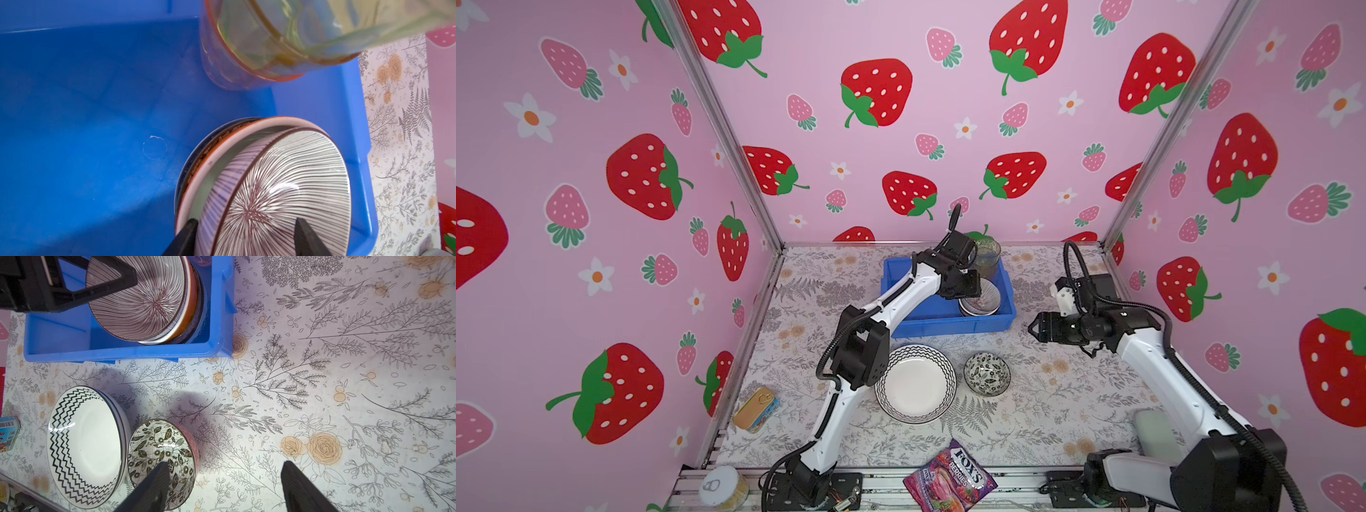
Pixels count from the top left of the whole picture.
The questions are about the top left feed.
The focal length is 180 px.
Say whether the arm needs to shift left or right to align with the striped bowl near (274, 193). Right.
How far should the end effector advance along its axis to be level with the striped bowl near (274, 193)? Approximately 0.029m.
